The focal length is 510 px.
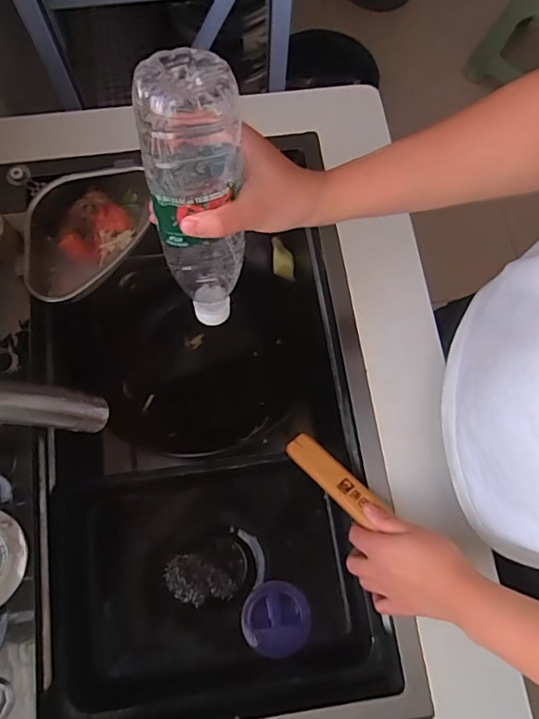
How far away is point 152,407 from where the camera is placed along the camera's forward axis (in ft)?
2.437

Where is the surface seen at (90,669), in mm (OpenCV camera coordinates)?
(-204, 353, 580)

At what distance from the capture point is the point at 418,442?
1.857 ft

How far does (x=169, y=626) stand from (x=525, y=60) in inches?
68.92

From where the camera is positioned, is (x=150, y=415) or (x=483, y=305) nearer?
(x=483, y=305)

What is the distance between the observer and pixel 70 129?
67.4cm

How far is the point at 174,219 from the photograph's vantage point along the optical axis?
0.354 metres

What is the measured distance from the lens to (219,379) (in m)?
0.770

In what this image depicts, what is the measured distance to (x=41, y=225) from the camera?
25.83 inches

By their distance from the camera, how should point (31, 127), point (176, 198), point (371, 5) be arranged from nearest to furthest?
point (176, 198) < point (31, 127) < point (371, 5)

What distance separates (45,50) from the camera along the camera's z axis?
82.9 cm

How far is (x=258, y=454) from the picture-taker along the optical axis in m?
0.615

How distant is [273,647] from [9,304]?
0.509m

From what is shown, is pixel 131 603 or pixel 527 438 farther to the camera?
pixel 131 603

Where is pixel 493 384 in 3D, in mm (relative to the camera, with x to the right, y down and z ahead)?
(191, 22, 434)

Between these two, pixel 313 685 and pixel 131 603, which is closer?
pixel 313 685

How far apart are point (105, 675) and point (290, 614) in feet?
0.723

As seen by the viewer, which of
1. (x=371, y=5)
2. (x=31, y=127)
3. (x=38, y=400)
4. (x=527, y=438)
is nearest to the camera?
(x=38, y=400)

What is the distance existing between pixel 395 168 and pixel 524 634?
0.345 metres

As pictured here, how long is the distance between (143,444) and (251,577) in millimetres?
227

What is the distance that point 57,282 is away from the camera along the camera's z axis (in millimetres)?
659

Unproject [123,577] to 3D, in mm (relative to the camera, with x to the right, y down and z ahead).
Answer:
(-187, 280, 654)

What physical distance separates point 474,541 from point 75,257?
0.577m
